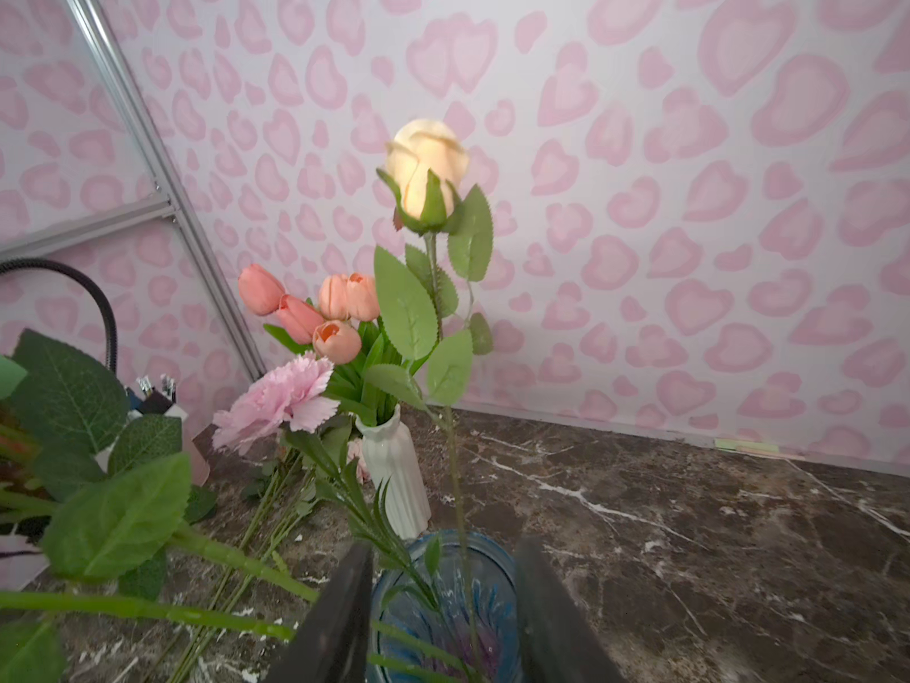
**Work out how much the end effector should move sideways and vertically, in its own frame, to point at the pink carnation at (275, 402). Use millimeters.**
Left by 89 millimeters and down by 29 millimeters

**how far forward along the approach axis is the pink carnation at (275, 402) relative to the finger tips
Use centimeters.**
10.5 centimeters

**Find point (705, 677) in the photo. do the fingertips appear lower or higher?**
Higher

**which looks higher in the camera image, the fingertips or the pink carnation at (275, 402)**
The pink carnation at (275, 402)

